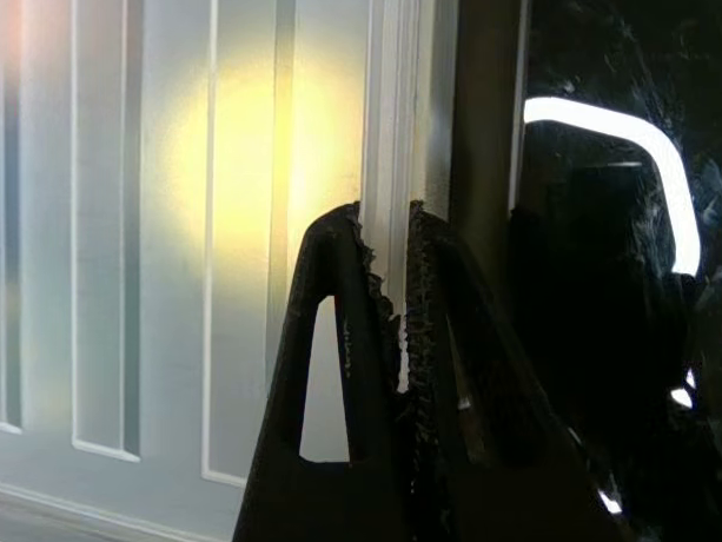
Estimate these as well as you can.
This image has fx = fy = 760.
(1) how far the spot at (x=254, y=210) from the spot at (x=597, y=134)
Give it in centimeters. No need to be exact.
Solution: Looks like 10 cm.
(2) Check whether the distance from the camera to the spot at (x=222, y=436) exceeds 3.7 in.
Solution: yes
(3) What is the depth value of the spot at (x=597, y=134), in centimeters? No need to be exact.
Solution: About 20 cm from the camera.
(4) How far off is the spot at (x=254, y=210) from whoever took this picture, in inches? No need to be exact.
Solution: The spot at (x=254, y=210) sits about 6 in away.
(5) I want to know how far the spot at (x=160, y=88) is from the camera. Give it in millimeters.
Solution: It's roughly 164 mm from the lens.
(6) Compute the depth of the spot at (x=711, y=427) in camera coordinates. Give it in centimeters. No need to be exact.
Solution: It's roughly 20 cm from the lens.
